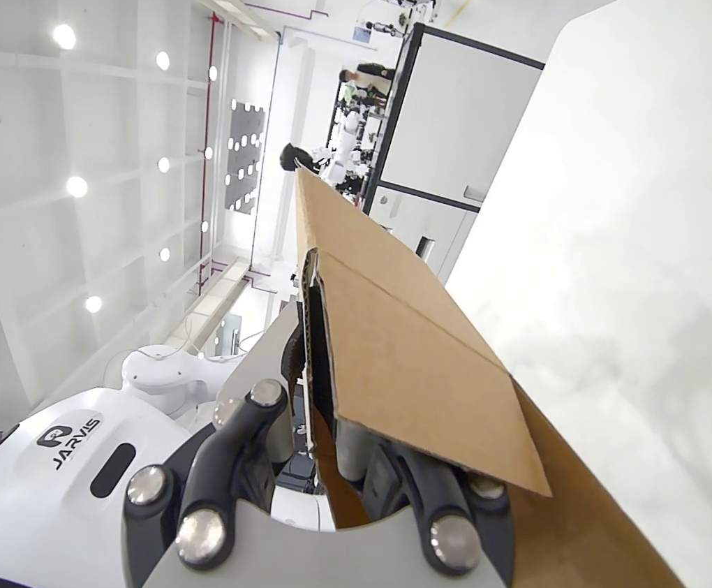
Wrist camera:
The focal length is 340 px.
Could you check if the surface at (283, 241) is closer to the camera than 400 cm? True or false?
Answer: False
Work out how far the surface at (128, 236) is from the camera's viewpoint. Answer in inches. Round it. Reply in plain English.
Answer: The z-distance from the camera to the surface at (128, 236) is 180 in.
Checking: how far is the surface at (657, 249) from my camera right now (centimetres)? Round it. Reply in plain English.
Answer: In camera coordinates, the surface at (657, 249) has a depth of 29 cm.
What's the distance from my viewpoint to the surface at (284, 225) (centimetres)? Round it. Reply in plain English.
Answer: Along the camera's viewing axis, the surface at (284, 225) is 648 cm out.
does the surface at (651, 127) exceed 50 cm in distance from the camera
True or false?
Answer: False
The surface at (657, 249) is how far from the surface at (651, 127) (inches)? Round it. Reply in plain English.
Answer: Between the surface at (651, 127) and the surface at (657, 249), the distance is 5 in.
